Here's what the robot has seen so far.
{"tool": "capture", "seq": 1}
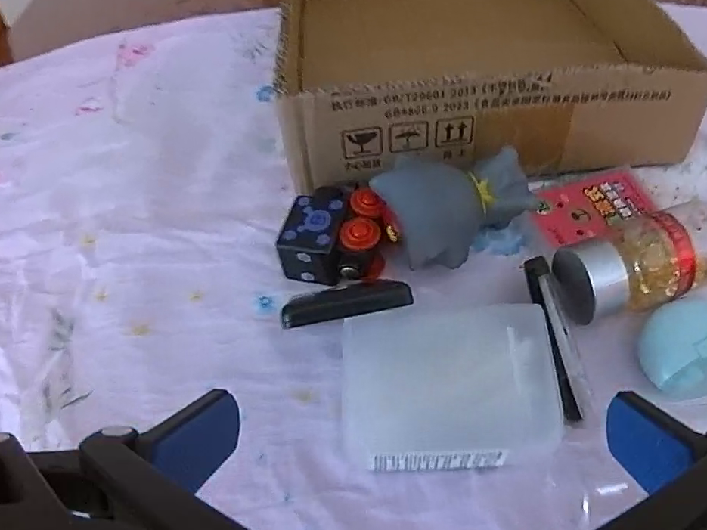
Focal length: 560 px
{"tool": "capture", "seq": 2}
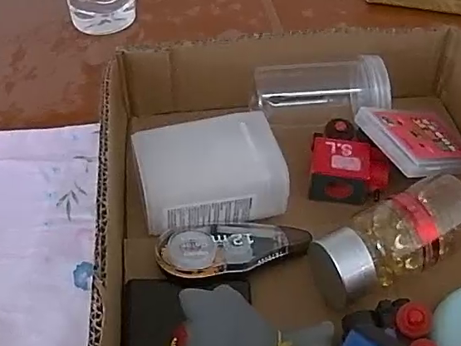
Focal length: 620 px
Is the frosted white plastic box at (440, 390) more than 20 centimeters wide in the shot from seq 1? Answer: no
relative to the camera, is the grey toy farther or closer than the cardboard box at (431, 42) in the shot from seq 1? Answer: closer
